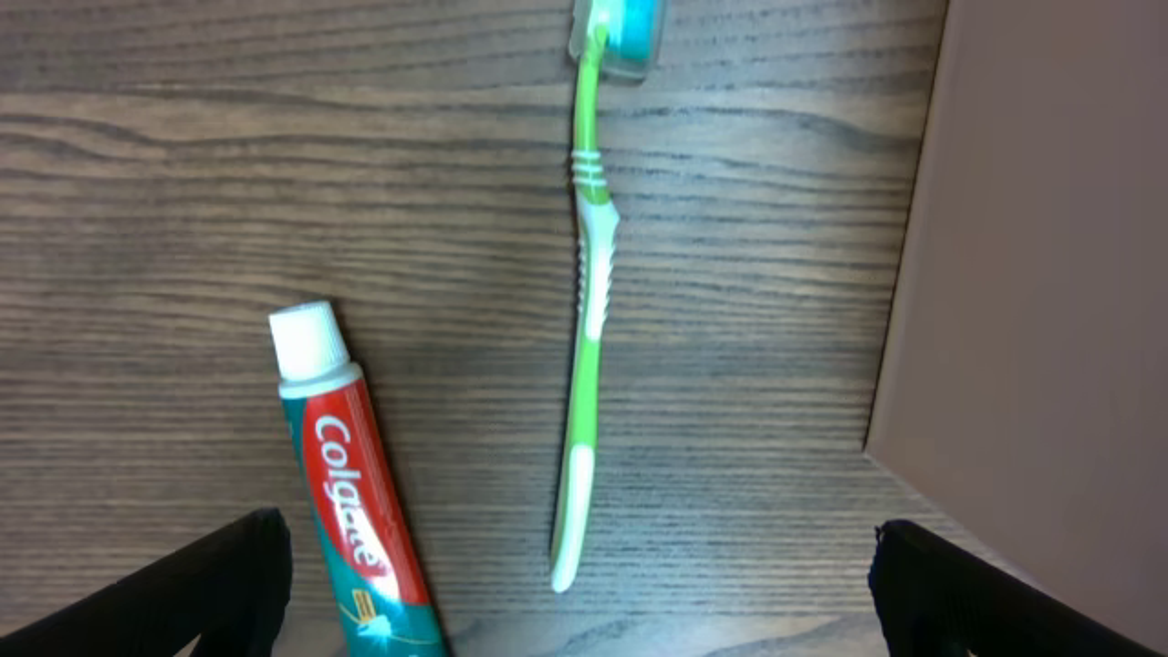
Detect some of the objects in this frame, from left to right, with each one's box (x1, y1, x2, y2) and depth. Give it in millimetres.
red toothpaste tube: [270, 301, 447, 657]; 171 mm
green toothbrush: [551, 0, 666, 593]; 151 mm
brown cardboard box: [865, 0, 1168, 652]; 122 mm

